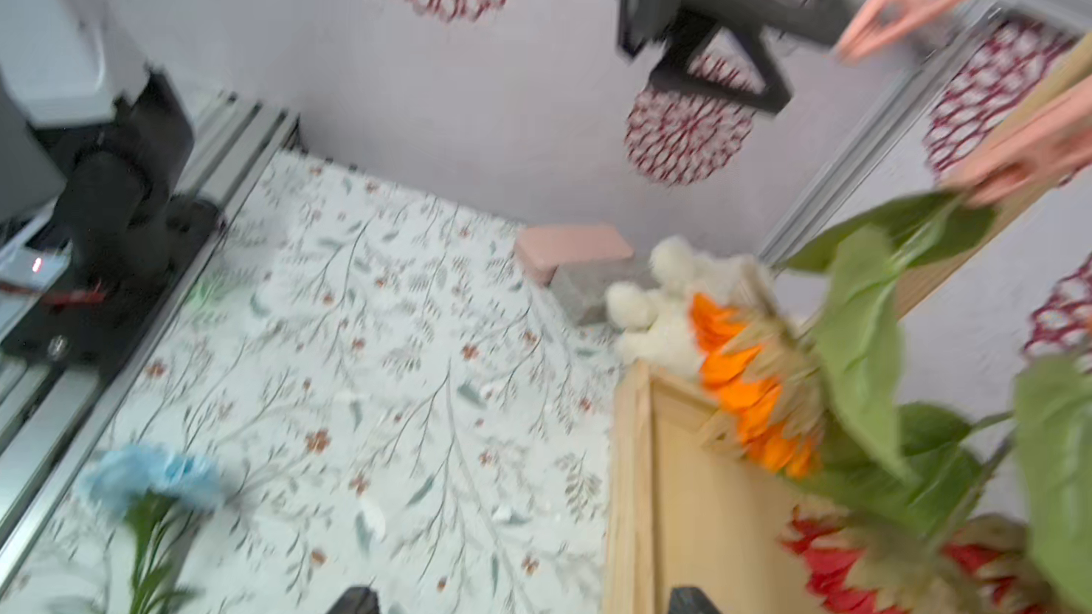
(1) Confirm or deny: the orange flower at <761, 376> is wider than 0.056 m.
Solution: no
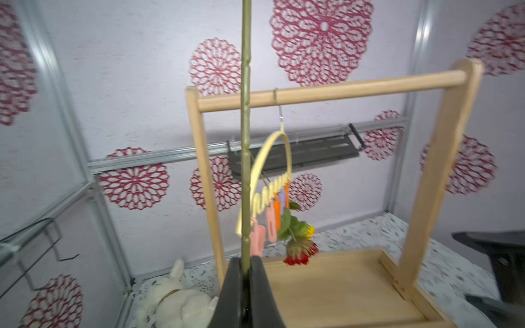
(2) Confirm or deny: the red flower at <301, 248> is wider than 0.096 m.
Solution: no
